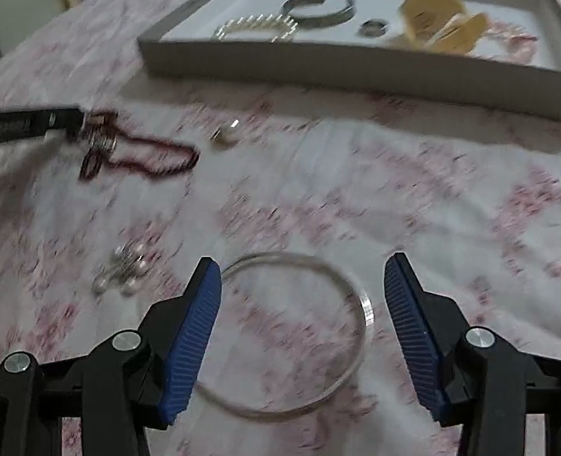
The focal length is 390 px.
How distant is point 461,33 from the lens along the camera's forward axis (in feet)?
0.657

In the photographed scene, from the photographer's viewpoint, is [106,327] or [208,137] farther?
[208,137]

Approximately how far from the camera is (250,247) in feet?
0.561

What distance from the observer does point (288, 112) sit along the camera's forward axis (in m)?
0.226

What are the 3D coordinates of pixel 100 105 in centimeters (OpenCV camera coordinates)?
(-14.5, -9.2, 27.6)

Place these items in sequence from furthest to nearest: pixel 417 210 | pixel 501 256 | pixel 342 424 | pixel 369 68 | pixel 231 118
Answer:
pixel 231 118 → pixel 369 68 → pixel 417 210 → pixel 501 256 → pixel 342 424

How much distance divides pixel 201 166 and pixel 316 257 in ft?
0.287

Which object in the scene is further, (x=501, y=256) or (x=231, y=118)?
(x=231, y=118)

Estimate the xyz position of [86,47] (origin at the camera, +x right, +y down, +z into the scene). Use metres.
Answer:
(-0.229, -0.198, 0.375)

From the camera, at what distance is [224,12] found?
34.9 centimetres

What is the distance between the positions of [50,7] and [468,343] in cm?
110.7

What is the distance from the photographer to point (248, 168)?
0.202 meters

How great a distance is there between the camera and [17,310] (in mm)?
167

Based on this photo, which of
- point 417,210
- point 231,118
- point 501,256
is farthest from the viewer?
point 231,118

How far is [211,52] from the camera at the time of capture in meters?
0.242

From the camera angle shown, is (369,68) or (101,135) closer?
(369,68)

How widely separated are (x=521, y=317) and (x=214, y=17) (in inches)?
14.18

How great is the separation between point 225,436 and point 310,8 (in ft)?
1.121

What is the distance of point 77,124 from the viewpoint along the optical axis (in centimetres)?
25.0

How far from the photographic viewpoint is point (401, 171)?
0.596 ft

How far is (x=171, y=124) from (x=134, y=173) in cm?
4.4

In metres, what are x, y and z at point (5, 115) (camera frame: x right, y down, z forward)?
(-0.139, -0.049, 0.154)

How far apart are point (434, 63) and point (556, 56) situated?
0.417ft
